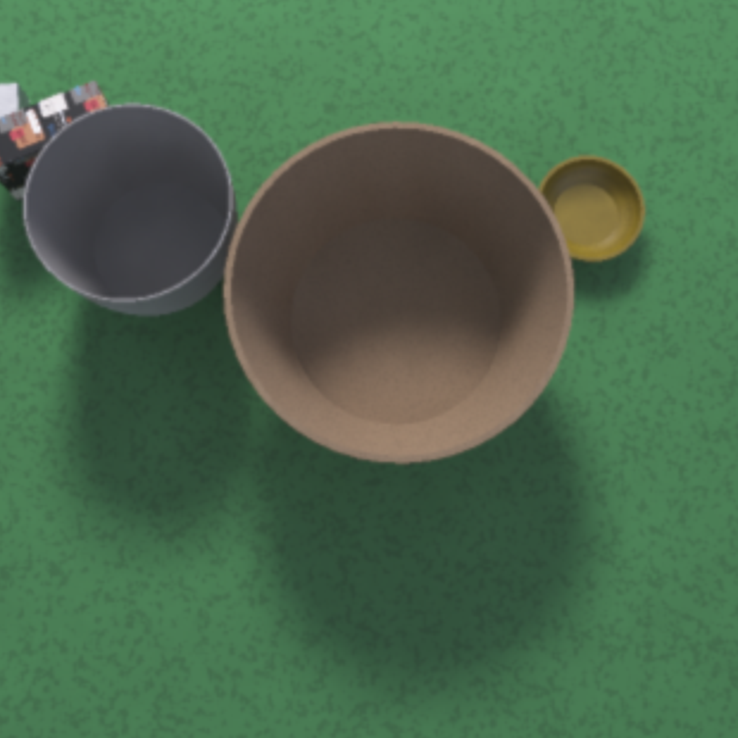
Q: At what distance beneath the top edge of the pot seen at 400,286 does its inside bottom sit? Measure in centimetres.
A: 10.7
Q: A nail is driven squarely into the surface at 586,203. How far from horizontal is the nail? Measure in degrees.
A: 90
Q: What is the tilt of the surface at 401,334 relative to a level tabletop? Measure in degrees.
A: 0
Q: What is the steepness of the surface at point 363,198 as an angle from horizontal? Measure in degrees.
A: 74
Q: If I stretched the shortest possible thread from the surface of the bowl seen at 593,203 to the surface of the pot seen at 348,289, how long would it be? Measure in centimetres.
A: 3.6
